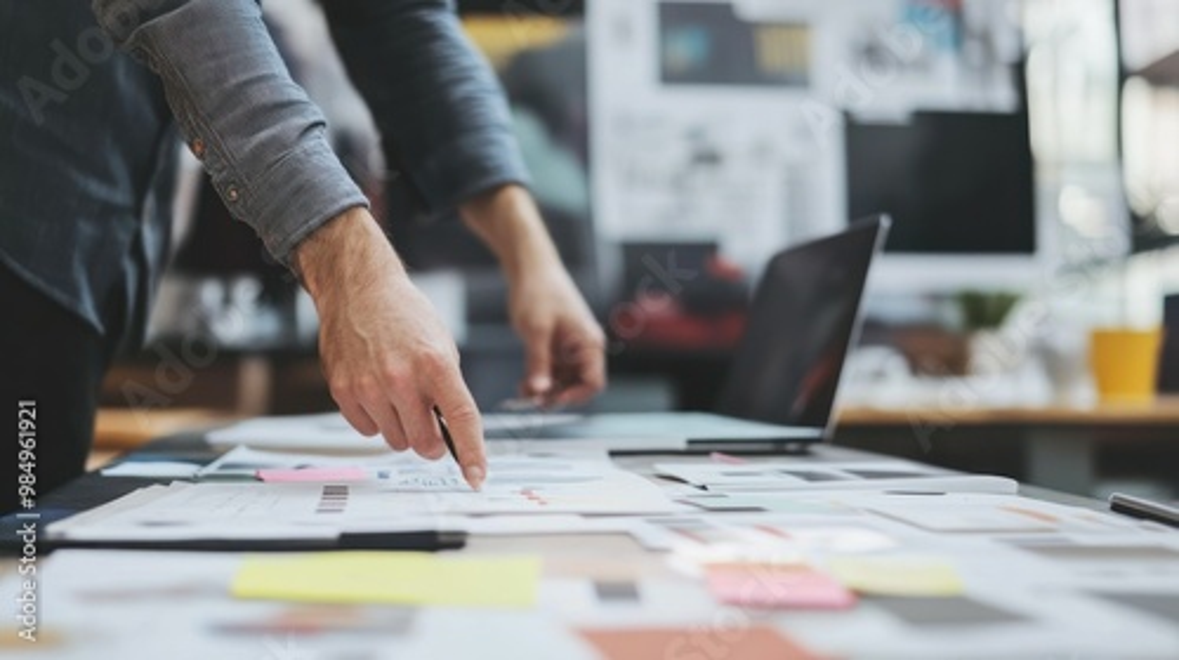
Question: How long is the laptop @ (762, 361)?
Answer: 380mm

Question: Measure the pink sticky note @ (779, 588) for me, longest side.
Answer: 67mm

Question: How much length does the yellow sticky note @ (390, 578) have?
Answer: 140mm

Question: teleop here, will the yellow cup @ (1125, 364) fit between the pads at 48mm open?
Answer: No

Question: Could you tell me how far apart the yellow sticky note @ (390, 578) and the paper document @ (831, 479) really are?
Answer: 380mm

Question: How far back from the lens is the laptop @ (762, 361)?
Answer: 1557mm

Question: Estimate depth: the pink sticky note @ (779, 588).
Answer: 773mm

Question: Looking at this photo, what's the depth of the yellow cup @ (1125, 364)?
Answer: 2268mm

